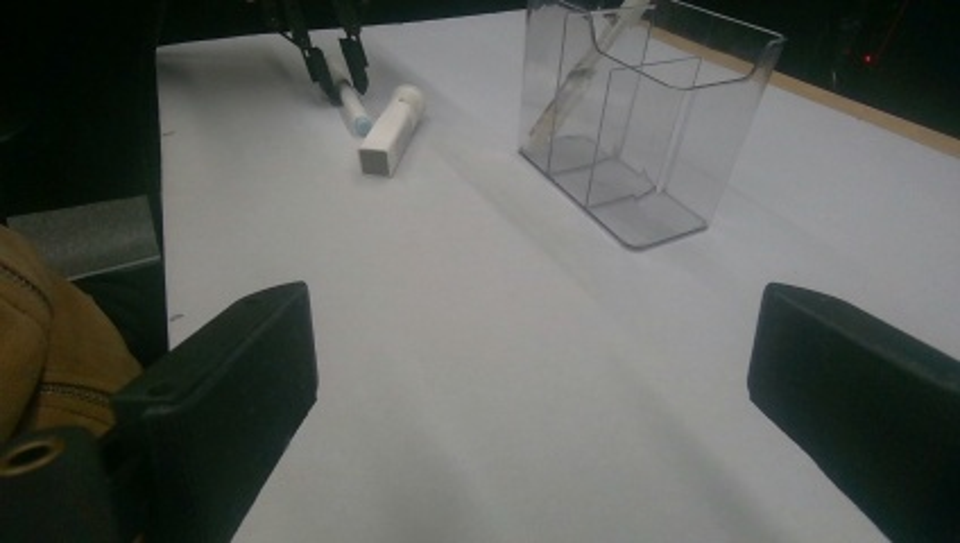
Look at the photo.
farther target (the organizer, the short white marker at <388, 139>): The short white marker.
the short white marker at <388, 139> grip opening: 23 mm.
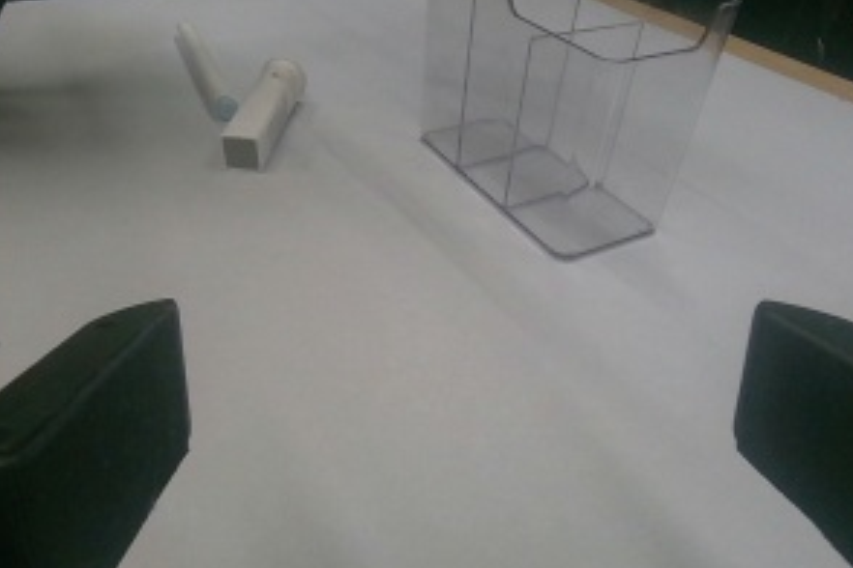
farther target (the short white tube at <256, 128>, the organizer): The short white tube.
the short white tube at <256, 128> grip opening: 23 mm.
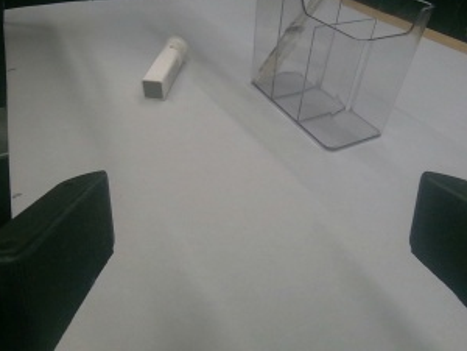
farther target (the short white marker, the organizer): The short white marker.
